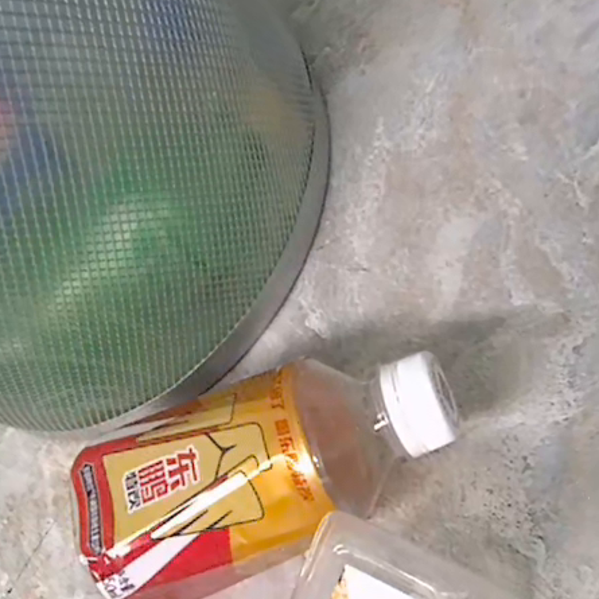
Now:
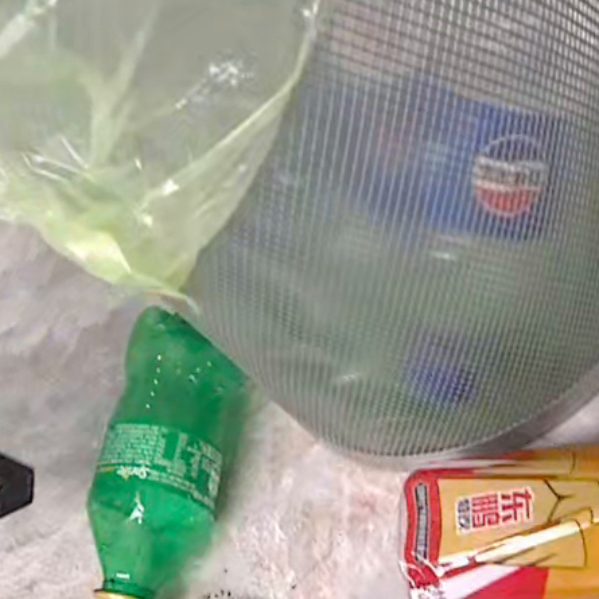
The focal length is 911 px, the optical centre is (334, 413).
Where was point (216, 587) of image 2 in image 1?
out of view
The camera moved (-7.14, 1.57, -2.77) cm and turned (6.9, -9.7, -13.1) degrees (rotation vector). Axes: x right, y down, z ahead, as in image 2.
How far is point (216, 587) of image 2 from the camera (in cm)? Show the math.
Match in image 1: out of view, so can't triangulate
Estimated depth ≈ 44.7 cm
